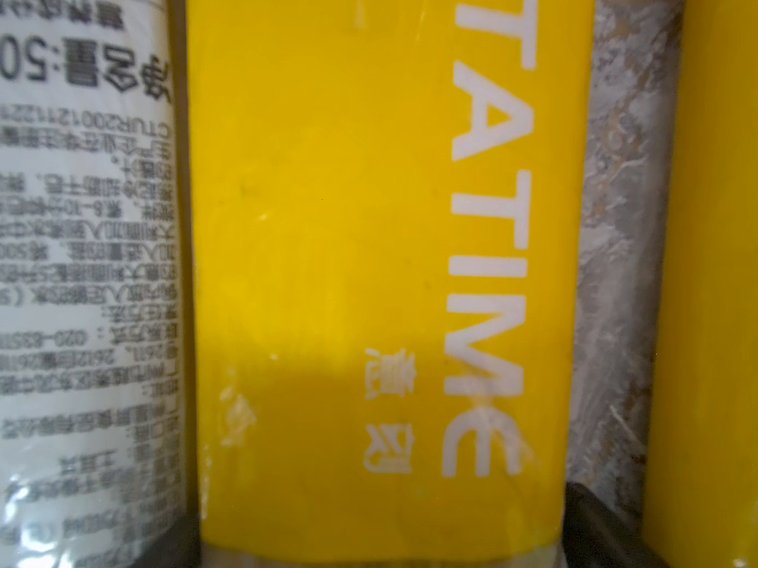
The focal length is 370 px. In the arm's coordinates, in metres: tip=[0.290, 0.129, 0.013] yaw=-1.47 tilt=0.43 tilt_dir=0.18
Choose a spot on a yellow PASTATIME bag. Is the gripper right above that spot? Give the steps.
Yellow PASTATIME bag: at (385, 377)
Where the gripper would land: (390, 506)
Gap right in the picture ≈ 0.000 m
Gap up in the picture ≈ 0.038 m
Picture right, in the arm's axes = (cos(yaw), sin(yaw)) = (cos(-1.47), sin(-1.47)) = (0.101, -0.995)
Picture up, in the arm's axes = (-sin(yaw), cos(yaw)) = (0.995, 0.101)
Move = gap right × picture right + gap up × picture up = 0.000 × (0.101, -0.995) + 0.038 × (0.995, 0.101) = (0.038, 0.004) m
Target = tip + move = (0.290, 0.129) + (0.038, 0.004) = (0.328, 0.133) m
Length of the move = √(0.038² + 0.004²) = 0.038 m
Lined up (within 0.02 m)? 0.038 ≥ 0.02, so no
